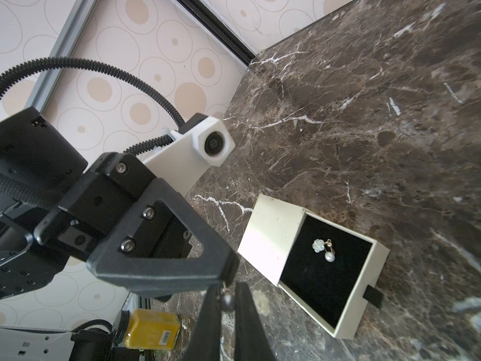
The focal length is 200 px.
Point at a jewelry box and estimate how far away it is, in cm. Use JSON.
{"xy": [268, 238], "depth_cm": 23.2}
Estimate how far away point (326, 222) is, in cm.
19.3
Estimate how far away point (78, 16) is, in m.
0.49
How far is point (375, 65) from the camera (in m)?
0.25
